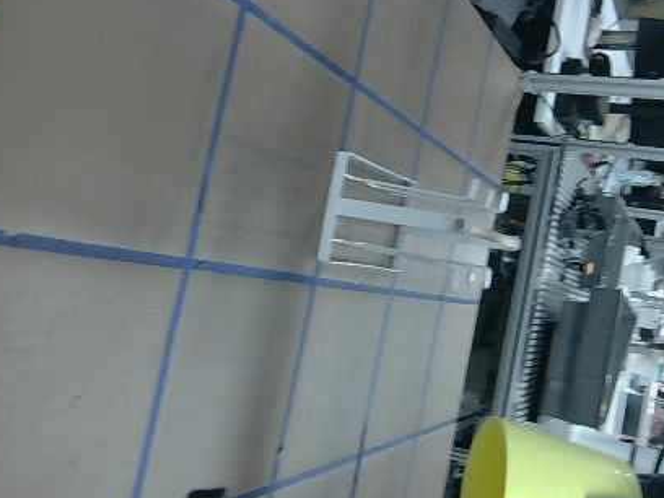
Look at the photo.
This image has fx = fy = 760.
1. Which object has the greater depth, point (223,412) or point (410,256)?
Point (410,256)
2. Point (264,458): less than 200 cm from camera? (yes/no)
Yes
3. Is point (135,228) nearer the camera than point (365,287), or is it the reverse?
Point (135,228)
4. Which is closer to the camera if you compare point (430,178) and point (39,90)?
Point (39,90)
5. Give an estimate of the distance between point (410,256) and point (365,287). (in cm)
14.1 cm
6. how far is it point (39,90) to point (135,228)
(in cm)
14.0 cm
